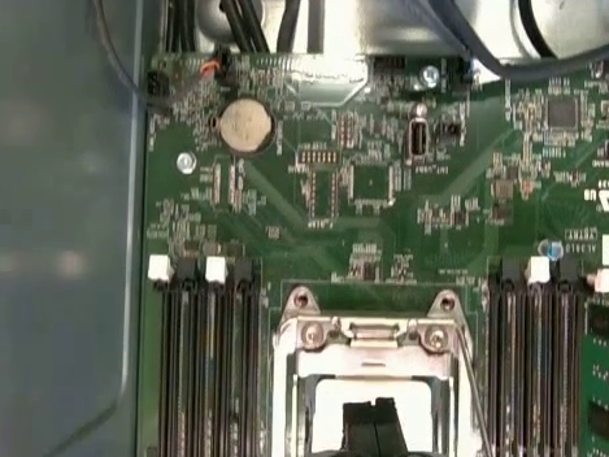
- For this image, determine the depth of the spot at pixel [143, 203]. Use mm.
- 207 mm
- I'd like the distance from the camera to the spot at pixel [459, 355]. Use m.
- 0.191 m
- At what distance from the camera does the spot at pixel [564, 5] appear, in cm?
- 20.6 cm
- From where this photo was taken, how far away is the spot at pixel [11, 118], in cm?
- 13.1 cm
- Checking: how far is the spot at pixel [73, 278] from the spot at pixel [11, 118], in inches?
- 2.1 in
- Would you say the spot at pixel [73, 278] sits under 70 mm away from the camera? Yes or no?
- No
